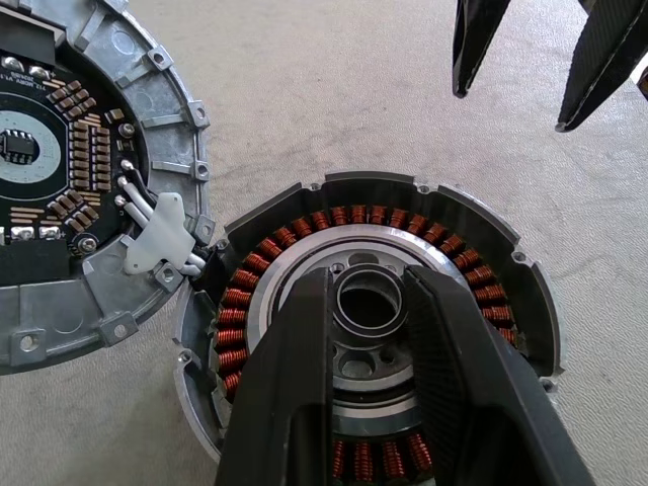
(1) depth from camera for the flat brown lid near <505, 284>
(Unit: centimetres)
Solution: Not found.
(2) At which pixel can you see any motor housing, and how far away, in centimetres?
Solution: <375, 335>, 10 cm
